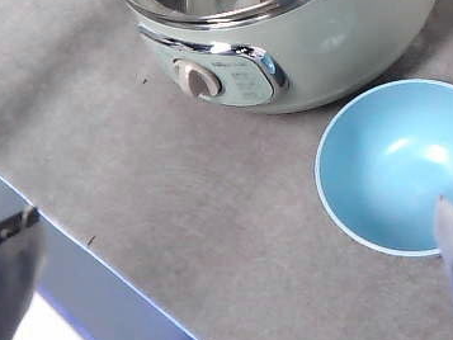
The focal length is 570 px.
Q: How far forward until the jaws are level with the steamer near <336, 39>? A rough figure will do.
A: 255 millimetres
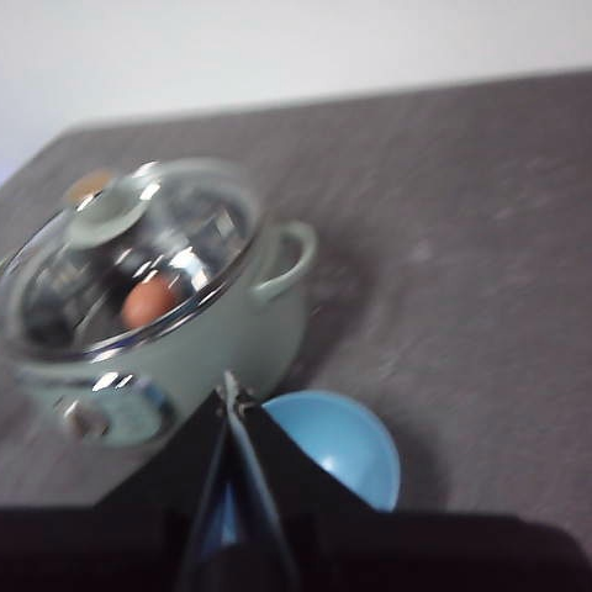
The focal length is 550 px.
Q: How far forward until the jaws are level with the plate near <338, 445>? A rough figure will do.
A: 206 millimetres
